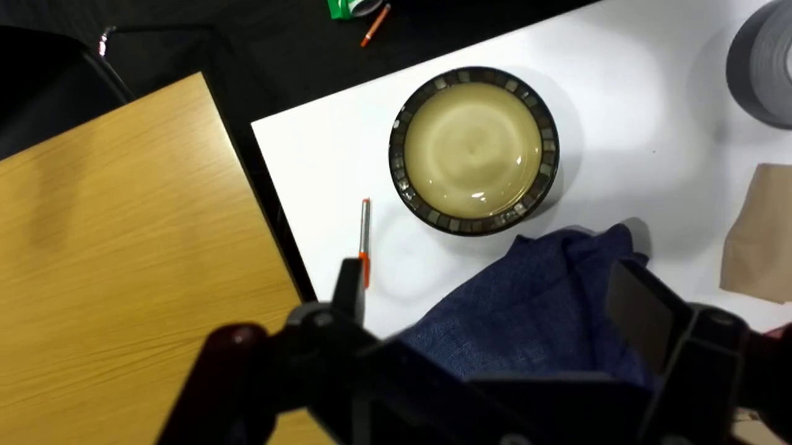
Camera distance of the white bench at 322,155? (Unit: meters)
I'd estimate 0.619 meters.
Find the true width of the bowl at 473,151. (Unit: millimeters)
Close to 206 millimeters.
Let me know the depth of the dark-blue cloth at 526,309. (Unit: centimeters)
Its depth is about 60.1 centimeters.
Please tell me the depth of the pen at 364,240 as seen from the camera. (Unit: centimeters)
It's about 64.3 centimeters away.
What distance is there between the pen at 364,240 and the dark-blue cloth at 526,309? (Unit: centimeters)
Close to 23.8 centimeters.
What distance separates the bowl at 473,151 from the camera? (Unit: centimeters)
Roughly 58.8 centimeters.
